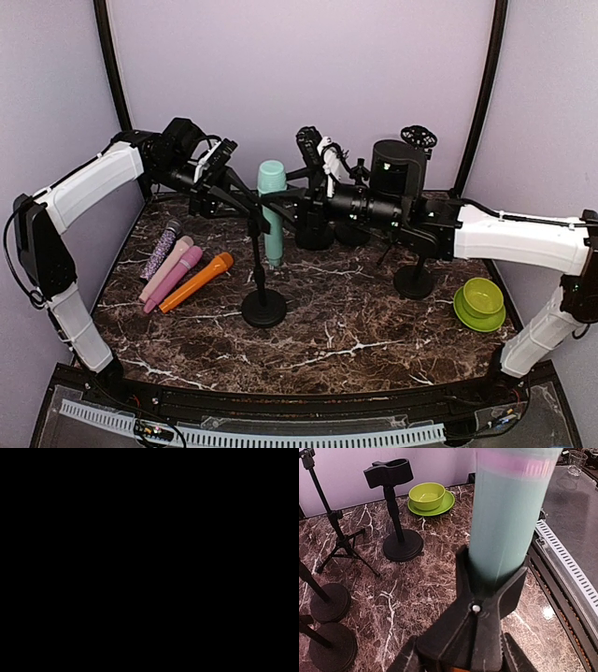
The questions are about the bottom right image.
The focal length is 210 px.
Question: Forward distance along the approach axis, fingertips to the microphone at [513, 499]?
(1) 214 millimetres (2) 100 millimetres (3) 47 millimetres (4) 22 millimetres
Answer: (4) 22 millimetres

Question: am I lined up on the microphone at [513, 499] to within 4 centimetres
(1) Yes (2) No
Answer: (2) No

